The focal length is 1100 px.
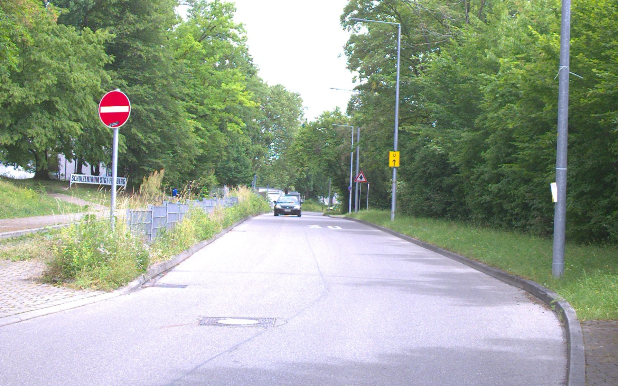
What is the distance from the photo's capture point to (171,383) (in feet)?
27.7

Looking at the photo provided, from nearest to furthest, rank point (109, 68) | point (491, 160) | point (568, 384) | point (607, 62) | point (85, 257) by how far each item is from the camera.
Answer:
point (568, 384), point (85, 257), point (607, 62), point (491, 160), point (109, 68)

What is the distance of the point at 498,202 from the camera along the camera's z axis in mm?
33006

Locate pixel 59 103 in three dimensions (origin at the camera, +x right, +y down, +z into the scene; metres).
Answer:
(-12.73, -4.40, 56.64)

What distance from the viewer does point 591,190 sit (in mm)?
22673

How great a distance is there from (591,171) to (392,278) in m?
6.44

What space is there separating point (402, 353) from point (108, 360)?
265 centimetres

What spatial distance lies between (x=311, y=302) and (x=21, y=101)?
40.5m

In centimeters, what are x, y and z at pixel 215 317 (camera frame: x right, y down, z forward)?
(-105, 146, 1267)

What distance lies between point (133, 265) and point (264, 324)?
151 inches

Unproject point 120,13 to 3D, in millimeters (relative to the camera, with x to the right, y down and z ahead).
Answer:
(-11847, -11039, 69915)

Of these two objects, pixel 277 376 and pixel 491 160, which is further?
pixel 491 160

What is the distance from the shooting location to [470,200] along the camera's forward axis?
42.1 metres

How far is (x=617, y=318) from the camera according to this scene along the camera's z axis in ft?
38.2

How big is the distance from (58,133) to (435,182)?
1917 centimetres

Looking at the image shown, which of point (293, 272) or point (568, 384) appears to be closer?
point (568, 384)

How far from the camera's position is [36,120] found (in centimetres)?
5349

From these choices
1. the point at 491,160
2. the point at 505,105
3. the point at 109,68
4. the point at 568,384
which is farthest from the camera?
the point at 109,68

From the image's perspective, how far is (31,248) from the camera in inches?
864

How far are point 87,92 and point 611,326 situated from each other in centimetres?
4713

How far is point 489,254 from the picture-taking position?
21.3 metres

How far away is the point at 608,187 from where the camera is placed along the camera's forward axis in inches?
972

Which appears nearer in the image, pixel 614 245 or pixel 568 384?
pixel 568 384
